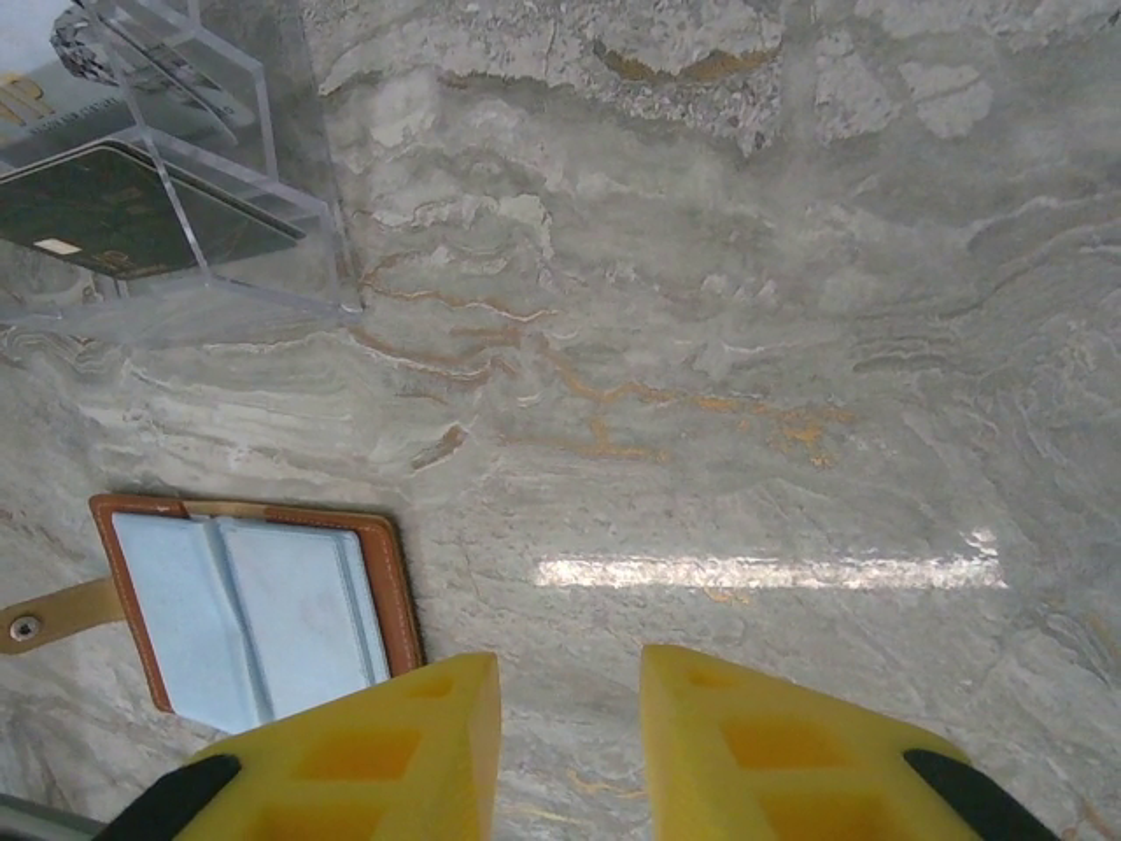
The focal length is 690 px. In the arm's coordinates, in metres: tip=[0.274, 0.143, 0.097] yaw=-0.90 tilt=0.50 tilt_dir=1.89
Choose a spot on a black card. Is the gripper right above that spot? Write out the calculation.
Black card: pixel (91, 209)
Going straight down, the gripper lands at: (725, 479)
Gap right in the image ~ -0.159 m
Gap up in the image ~ 0.068 m
Image right, in the arm's axes = (cos(yaw), sin(yaw)) = (cos(-0.90), sin(-0.90)) = (0.622, -0.783)
Image up, in the arm's axes = (-sin(yaw), cos(yaw)) = (0.783, 0.622)
Move = gap right * image right + gap up * image up = -0.159 * (0.622, -0.783) + 0.068 * (0.783, 0.622) = (-0.046, 0.167) m
Goal = tip + move = (0.274, 0.143) + (-0.046, 0.167) = (0.228, 0.310) m
Length of the move = sqrt((-0.046)**2 + 0.167**2) = 0.173 m
Lined up (within 0.02 m)? 0.173 >= 0.02, so no
